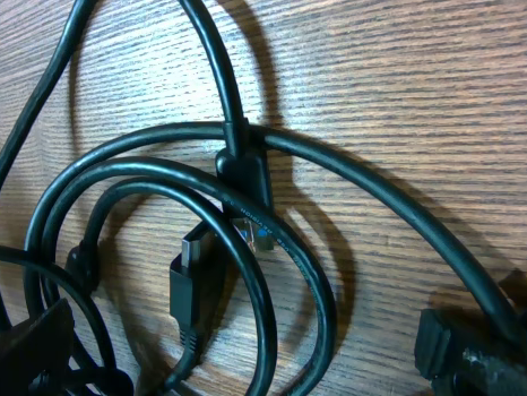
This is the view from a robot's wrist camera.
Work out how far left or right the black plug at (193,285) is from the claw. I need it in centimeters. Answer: 1.8cm left
